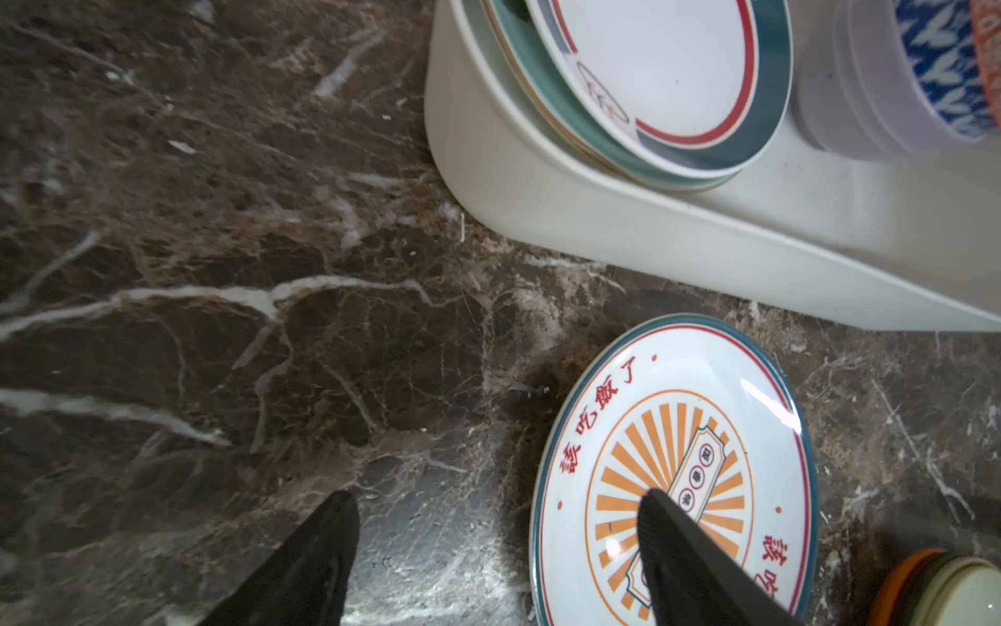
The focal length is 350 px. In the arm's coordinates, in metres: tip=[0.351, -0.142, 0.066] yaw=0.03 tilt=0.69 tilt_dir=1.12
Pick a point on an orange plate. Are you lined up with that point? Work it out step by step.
Orange plate: pixel (898, 577)
Going straight down, the gripper lands at: (444, 461)
Gap right in the picture ≈ 0.292 m
Gap up in the picture ≈ -0.090 m
Picture right, in the arm's axes = (cos(yaw), sin(yaw)) = (cos(0.03), sin(0.03)) = (1.000, 0.030)
Picture up, in the arm's axes = (-sin(yaw), cos(yaw)) = (-0.030, 1.000)
Move = gap right × picture right + gap up × picture up = 0.292 × (1.000, 0.030) + (-0.090) × (-0.030, 1.000) = (0.295, -0.081) m
New position = tip + move = (0.351, -0.142) + (0.295, -0.081) = (0.646, -0.223) m
Length of the move = √(0.295² + (-0.081)²) = 0.306 m
Lined up (within 0.02 m)? 0.306 ≥ 0.02, so no
